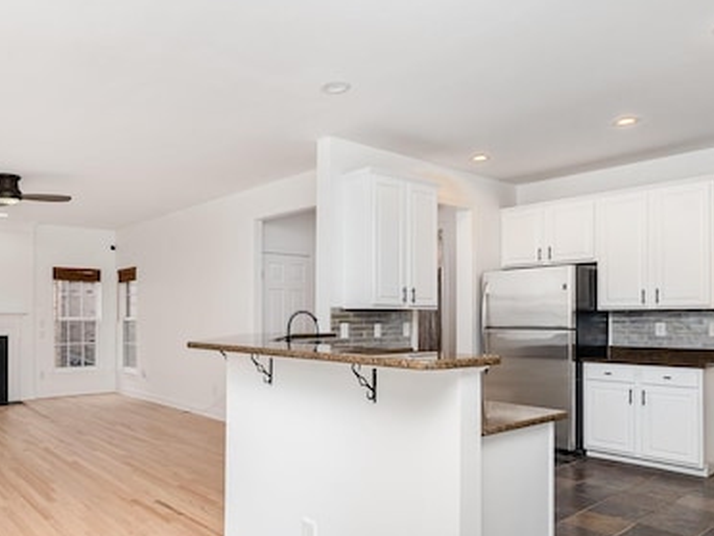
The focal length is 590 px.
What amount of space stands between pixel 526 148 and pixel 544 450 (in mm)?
3197

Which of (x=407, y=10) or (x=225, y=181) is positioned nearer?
(x=407, y=10)

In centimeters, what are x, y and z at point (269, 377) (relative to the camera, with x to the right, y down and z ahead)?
(-40, 50, 262)

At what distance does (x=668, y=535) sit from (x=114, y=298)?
25.8ft

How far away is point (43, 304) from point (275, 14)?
7.06 meters

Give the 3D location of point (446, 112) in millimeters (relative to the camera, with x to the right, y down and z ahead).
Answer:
(565, -1002, 4063)

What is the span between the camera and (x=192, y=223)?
7152mm

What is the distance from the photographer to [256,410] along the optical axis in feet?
8.81

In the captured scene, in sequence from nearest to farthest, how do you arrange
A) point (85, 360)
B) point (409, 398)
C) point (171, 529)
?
point (409, 398) < point (171, 529) < point (85, 360)

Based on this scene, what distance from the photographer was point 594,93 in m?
3.81

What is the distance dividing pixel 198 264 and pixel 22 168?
2337mm

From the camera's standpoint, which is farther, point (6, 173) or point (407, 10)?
point (6, 173)

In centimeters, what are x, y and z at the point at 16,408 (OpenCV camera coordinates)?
(-448, 183, 722)

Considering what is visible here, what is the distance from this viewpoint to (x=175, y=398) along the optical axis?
288 inches

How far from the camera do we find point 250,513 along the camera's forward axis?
2.65m

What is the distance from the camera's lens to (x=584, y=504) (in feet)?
12.6

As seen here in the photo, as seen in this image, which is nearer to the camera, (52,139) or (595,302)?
(52,139)

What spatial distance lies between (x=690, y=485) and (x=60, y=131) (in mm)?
5197

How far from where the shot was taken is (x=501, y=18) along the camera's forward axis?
2.83m

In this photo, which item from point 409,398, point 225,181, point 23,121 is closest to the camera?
point 409,398

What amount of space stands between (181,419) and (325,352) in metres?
5.09

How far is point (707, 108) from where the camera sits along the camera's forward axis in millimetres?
4178

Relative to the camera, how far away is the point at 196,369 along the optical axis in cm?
695
